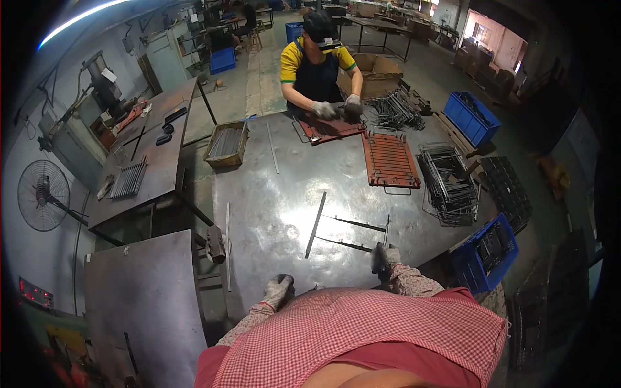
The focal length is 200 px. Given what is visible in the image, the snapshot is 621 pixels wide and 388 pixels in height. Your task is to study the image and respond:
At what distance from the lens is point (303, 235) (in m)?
0.686

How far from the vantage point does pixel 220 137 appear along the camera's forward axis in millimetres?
898

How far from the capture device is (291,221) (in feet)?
2.374

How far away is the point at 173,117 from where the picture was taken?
3.161 feet

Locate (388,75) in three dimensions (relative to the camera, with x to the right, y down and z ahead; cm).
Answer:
(80.2, -117.3, 154.3)

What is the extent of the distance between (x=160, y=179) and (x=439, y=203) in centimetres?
124.7

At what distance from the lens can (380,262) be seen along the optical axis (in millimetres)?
637

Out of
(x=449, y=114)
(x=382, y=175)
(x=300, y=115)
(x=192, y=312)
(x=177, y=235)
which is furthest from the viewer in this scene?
(x=449, y=114)

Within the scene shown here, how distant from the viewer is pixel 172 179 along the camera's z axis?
0.733m

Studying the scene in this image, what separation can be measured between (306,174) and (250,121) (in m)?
0.481

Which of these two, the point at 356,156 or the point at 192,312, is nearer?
the point at 192,312

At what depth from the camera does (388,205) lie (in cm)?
74.6

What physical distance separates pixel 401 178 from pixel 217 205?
0.794 metres

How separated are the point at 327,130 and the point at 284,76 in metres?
0.387

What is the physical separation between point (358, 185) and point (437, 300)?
61.7cm

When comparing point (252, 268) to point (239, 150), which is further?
point (239, 150)

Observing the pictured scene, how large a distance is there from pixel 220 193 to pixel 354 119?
2.425 ft

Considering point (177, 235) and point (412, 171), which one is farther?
point (412, 171)

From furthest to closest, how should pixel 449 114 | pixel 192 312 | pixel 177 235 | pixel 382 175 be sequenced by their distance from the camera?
pixel 449 114 > pixel 382 175 > pixel 177 235 > pixel 192 312

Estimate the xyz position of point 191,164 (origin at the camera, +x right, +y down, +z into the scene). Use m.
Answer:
(-1.199, -0.347, 1.831)

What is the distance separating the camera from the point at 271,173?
0.835 metres

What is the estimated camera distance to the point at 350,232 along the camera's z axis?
702 mm

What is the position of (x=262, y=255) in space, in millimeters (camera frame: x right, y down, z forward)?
(-150, 202, 663)
